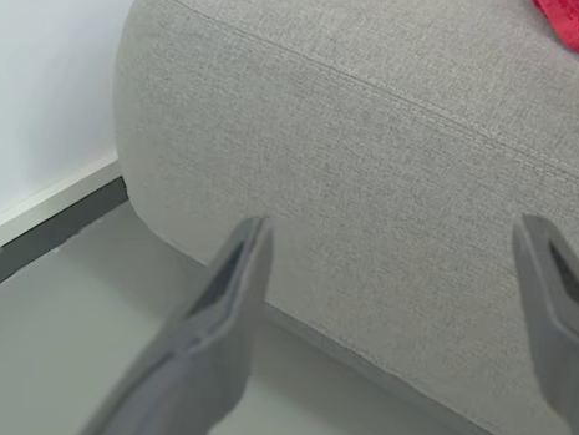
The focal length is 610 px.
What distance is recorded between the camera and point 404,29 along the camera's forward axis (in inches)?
15.19

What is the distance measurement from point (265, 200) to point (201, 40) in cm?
11.7

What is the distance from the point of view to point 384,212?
0.380 metres

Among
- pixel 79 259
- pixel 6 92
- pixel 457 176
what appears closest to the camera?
pixel 457 176

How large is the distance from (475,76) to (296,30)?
12.2cm

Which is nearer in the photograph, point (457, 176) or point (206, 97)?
point (457, 176)

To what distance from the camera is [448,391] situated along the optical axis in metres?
0.423

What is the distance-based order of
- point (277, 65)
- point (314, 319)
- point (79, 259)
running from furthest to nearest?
point (79, 259), point (314, 319), point (277, 65)

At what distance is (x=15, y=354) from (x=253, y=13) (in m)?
0.378

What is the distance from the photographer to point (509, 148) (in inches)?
13.35

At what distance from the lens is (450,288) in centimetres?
37.4

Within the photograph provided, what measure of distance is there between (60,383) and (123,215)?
20.9cm

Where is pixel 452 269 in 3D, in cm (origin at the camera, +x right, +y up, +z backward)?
(10.4, -3.3, -36.8)

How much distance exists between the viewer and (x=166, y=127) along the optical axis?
0.459 metres

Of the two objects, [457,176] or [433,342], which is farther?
[433,342]

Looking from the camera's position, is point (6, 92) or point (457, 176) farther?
point (6, 92)

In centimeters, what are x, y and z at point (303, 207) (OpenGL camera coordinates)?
(1.2, 0.7, -41.5)

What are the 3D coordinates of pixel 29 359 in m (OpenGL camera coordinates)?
(-0.227, -0.127, -0.575)

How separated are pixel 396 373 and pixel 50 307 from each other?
0.352 metres

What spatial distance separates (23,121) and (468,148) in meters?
0.419

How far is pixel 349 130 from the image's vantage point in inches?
14.97

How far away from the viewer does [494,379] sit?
390 mm

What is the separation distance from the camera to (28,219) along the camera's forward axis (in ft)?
2.038
